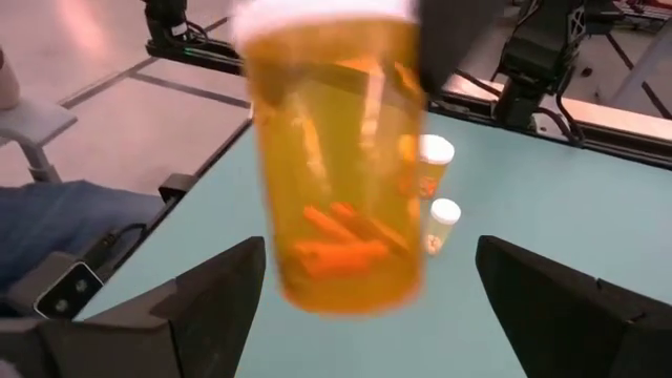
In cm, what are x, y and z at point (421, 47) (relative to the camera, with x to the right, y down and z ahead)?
(1.6, -2.7, 6.4)

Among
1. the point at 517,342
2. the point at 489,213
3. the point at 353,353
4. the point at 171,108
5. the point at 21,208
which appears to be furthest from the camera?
the point at 171,108

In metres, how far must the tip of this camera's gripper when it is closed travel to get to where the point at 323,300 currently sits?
0.043

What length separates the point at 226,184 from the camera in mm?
395

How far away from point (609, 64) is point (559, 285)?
145.93 inches

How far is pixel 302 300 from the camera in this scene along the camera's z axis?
0.231 feet

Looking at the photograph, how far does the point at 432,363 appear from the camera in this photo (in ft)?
0.904

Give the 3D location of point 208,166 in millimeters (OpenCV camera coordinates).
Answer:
(-158, -29, 414)

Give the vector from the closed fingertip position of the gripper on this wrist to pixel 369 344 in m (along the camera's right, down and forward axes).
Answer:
(0.016, 0.111, 0.173)

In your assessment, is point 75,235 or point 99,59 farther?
point 99,59

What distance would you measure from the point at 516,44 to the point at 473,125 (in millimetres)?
123

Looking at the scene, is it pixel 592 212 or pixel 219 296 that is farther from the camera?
pixel 592 212

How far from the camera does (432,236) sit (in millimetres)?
338

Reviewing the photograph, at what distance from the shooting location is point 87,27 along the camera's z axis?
2.652m

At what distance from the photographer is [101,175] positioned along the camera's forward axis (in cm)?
156.0

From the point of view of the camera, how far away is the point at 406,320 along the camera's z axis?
0.299 m

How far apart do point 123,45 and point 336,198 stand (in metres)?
3.096

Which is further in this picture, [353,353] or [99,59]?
[99,59]

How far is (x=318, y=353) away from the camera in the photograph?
0.902 ft

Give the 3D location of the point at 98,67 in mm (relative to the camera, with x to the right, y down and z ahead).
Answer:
(-1598, -819, 2239)

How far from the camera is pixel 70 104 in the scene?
1936 mm

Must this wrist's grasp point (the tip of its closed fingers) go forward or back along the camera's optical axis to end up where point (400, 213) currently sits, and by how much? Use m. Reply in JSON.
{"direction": "back", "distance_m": 0.041}

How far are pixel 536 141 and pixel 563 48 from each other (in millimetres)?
132

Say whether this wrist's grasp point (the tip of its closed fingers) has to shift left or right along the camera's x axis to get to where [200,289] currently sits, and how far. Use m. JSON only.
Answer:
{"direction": "left", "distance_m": 0.039}

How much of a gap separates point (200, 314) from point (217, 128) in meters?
1.935

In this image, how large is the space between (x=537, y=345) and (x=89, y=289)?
32.4cm

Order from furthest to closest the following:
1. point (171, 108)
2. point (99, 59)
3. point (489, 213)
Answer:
point (99, 59) → point (171, 108) → point (489, 213)
